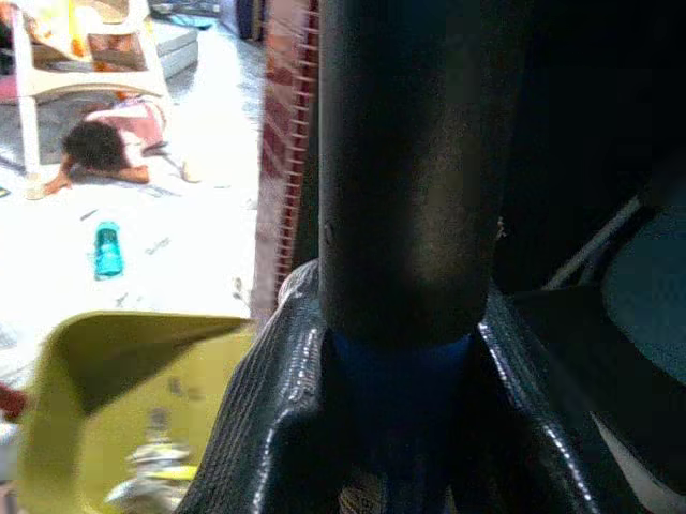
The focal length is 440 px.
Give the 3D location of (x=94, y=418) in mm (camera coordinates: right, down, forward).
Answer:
(-329, 225, 580)

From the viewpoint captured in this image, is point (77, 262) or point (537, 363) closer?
point (537, 363)

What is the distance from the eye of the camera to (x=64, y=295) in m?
1.123

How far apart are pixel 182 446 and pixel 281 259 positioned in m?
0.300

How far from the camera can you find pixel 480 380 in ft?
0.209

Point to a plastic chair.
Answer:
[94, 81]

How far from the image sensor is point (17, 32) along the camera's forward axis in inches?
53.58

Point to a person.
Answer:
(113, 150)

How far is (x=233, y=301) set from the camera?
1.186m

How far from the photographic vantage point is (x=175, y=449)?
57.5 centimetres

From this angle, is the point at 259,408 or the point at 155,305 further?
the point at 155,305

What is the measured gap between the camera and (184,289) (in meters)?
1.201

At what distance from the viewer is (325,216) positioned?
61 mm

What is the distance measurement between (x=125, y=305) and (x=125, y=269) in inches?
5.86

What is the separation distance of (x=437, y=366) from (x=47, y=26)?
1734 mm

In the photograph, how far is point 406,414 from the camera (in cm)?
6.4

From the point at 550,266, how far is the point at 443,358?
912 millimetres

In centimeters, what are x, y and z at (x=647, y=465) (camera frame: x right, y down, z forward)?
(37.1, 26.2, 52.7)

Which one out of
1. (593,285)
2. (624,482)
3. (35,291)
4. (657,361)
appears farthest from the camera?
(35,291)
